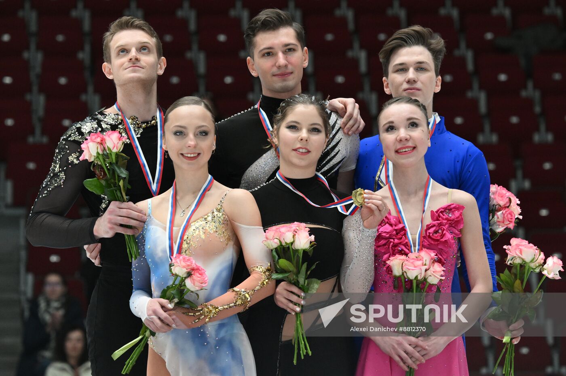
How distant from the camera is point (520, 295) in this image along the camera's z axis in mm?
5414

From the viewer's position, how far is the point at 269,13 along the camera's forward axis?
258 inches

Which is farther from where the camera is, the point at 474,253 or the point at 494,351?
the point at 494,351

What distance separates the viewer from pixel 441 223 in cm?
539

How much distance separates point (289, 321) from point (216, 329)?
1.27 ft

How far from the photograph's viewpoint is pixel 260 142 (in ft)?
20.8

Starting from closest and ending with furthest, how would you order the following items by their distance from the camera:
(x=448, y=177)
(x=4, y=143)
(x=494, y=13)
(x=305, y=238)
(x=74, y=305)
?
1. (x=305, y=238)
2. (x=448, y=177)
3. (x=74, y=305)
4. (x=4, y=143)
5. (x=494, y=13)

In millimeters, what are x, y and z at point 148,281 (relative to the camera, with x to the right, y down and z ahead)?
(-487, 338, 5477)

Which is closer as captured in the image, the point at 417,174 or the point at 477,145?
the point at 417,174

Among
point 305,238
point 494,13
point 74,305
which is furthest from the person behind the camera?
point 494,13

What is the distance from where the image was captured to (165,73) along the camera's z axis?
14164 millimetres

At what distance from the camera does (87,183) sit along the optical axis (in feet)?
17.4

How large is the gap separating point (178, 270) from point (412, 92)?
1.75 metres

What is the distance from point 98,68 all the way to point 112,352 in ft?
31.5

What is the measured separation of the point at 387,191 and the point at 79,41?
9.84 meters

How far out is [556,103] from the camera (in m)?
14.5

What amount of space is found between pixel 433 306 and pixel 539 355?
5.74 metres

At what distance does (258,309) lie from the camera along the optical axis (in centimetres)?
562

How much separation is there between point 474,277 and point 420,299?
0.32 m

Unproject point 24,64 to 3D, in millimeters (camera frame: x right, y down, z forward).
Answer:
(-2449, -1162, 14242)

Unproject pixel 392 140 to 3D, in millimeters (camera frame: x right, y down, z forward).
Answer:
(405, -177, 5582)

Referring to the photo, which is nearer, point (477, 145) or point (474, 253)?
point (474, 253)

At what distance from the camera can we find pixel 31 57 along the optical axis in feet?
50.5
